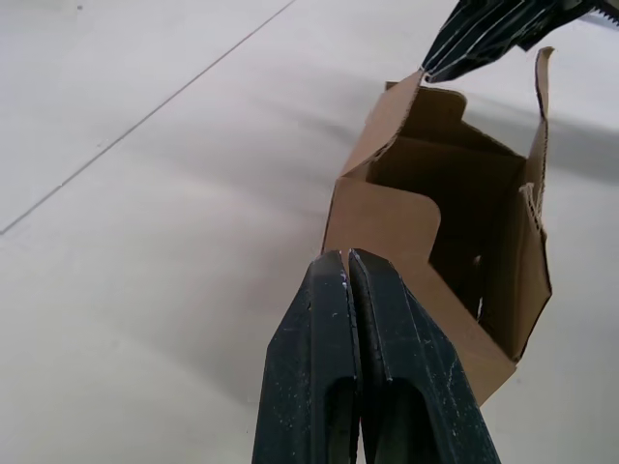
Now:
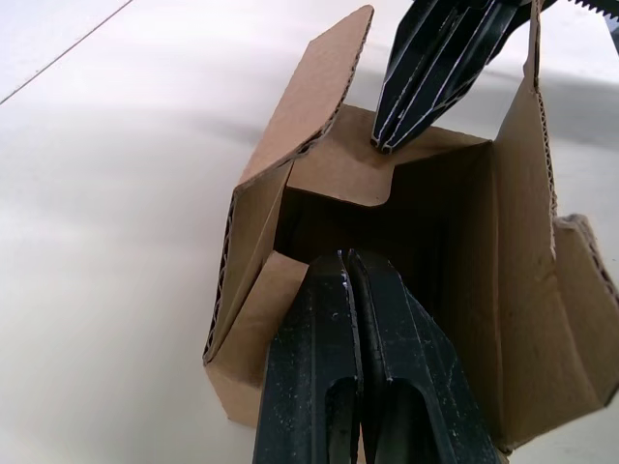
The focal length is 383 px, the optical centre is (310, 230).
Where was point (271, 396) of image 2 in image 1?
on the gripper
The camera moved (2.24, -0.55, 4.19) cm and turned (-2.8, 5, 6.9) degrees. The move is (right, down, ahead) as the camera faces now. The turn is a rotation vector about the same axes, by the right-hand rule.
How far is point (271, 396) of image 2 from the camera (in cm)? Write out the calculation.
Match in image 1: it moves with the camera, so can't triangulate
Depth by eye ≈ 5.6 cm
